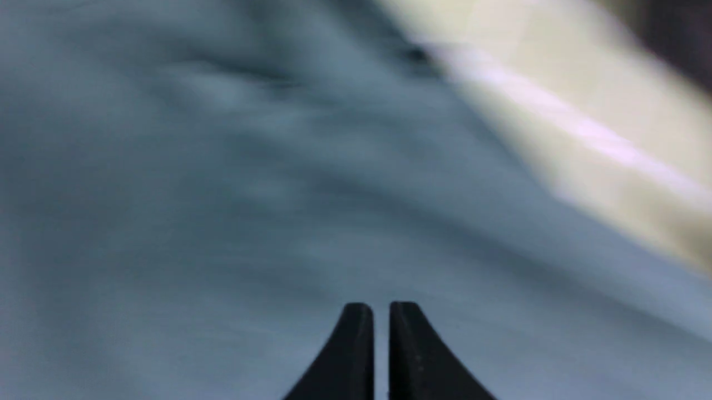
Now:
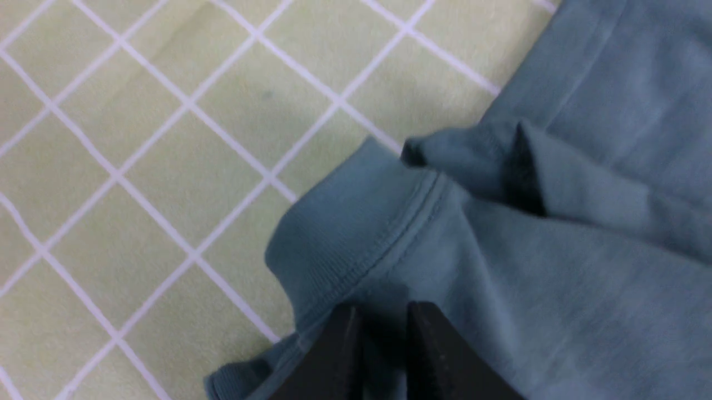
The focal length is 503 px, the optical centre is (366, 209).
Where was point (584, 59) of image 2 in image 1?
out of view
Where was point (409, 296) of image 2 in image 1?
moved
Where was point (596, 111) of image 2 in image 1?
out of view
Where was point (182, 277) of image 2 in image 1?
out of view
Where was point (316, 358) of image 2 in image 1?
on the gripper
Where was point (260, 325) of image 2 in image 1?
out of view
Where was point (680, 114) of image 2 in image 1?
out of view
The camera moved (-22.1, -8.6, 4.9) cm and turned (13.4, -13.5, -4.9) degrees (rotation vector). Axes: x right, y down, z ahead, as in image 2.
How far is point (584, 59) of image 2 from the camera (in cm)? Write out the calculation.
Same point in image 1: out of view, so can't triangulate
Depth: about 17.5 cm
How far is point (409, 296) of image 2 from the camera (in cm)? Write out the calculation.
Same point in image 1: it moved, so can't triangulate
Depth: about 12.8 cm
